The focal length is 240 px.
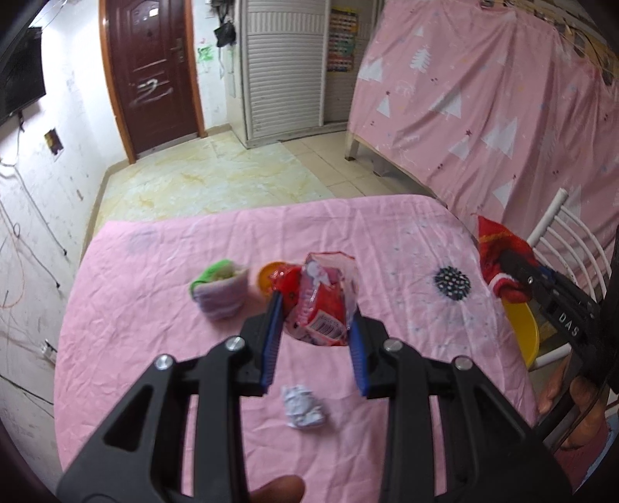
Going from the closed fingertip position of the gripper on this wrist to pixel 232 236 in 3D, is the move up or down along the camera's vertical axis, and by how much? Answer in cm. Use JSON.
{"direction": "up", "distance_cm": 4.4}

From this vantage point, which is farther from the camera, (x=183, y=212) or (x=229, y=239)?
(x=183, y=212)

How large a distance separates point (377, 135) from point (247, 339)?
65.87 inches

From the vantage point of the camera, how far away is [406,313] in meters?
0.23

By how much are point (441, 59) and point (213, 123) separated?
2175 millimetres

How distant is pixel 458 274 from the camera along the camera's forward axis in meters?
0.26

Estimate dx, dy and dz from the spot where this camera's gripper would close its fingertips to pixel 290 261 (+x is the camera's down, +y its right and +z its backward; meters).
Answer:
(-0.016, -0.025, -0.133)

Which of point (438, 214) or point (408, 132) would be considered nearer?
point (438, 214)

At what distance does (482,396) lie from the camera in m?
0.05

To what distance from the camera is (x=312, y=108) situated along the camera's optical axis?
6.448ft

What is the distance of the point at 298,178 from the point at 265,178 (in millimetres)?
238

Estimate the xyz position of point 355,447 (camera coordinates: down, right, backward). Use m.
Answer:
(0.165, 0.035, -0.139)

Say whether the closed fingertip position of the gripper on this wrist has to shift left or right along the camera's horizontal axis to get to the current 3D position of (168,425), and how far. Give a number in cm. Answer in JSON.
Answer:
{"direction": "left", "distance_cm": 4.1}

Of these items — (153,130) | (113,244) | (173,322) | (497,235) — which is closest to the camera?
(497,235)

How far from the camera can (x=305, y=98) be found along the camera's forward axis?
1847 mm

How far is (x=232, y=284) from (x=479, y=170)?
128.9cm

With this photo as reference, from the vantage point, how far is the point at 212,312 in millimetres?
199

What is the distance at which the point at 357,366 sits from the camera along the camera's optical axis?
0.08m

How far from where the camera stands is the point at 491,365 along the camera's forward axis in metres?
0.18

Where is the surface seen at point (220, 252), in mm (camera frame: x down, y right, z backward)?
(9, -108, -265)

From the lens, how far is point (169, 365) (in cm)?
6.1

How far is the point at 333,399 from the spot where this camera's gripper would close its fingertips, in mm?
105

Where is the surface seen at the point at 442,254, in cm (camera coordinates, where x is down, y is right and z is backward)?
(1.3, 17.1, -28.3)

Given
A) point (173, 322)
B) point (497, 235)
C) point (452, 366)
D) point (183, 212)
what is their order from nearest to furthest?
point (452, 366) < point (497, 235) < point (173, 322) < point (183, 212)

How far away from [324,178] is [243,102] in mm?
923

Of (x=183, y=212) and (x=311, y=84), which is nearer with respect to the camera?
(x=183, y=212)

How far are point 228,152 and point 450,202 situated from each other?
5.855 feet
